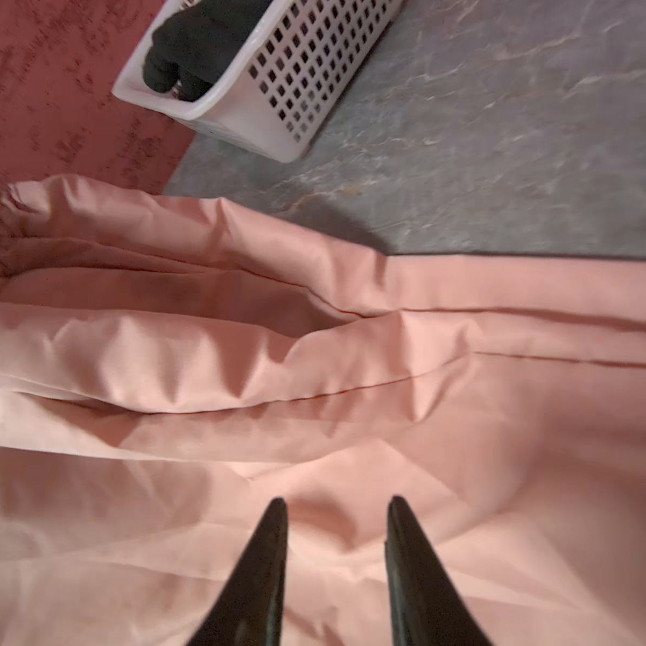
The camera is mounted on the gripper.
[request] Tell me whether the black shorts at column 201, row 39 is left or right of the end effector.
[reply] left
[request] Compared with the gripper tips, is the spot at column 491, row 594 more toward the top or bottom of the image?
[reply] bottom
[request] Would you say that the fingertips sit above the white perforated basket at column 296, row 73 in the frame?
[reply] no
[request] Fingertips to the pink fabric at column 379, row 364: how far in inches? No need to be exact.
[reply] about 4 in
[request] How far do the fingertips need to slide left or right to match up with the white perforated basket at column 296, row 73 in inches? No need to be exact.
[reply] left: 1 in
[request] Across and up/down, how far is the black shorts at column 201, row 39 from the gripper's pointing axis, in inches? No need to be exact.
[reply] left: 4 in; up: 6 in
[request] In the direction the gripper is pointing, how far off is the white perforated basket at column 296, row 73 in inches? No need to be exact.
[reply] about 11 in
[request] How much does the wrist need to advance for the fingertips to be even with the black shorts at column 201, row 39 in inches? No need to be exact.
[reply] about 13 in
